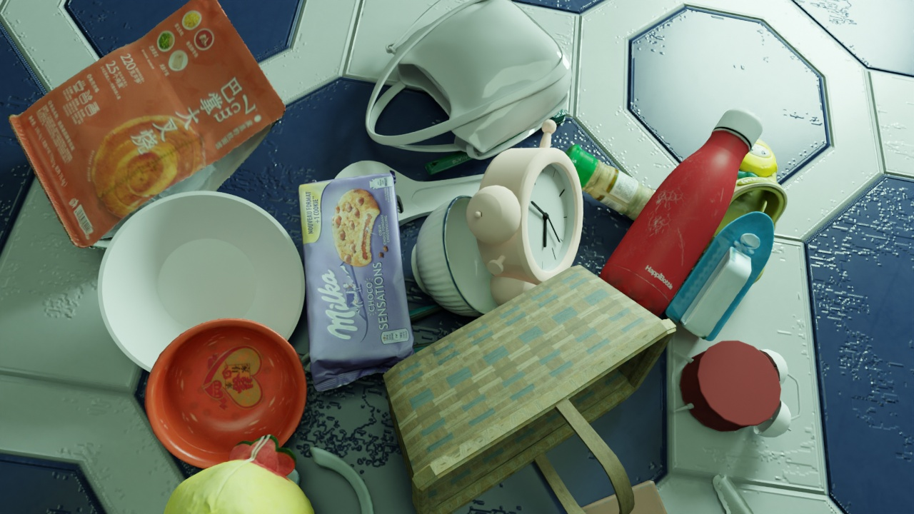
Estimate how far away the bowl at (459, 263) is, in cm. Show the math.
Edges: (446, 203), (476, 316)
Physical size parallel to the image plane ≈ 11.5 cm
Size in the image = sqrt((476 - 446)^2 + (316 - 203)^2) = 117 px
Focal length ≈ 660 px
Depth = focal length * physical size / size in the image = 660 * 11.5 / 117 = 64.9 cm
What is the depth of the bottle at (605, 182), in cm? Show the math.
Edges: (566, 153), (648, 201)
Physical size parallel to the image plane ≈ 10.4 cm
Size in the image = sqrt((648 - 566)^2 + (201 - 153)^2) = 95 px
Depth = focal length * physical size / size in the image = 660 * 10.4 / 95 = 72.3 cm
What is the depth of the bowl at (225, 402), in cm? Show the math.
Edges: (145, 393), (307, 392)
Physical size parallel to the image plane ≈ 14.2 cm
Size in the image = sqrt((307 - 145)^2 + (393 - 392)^2) = 162 px
Depth = focal length * physical size / size in the image = 660 * 14.2 / 162 = 57.9 cm
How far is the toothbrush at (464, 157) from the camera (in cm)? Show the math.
Edges: (426, 170), (569, 114)
Physical size parallel to the image plane ≈ 17.1 cm
Size in the image = sqrt((569 - 426)^2 + (170 - 114)^2) = 154 px
Depth = focal length * physical size / size in the image = 660 * 17.1 / 154 = 73.3 cm
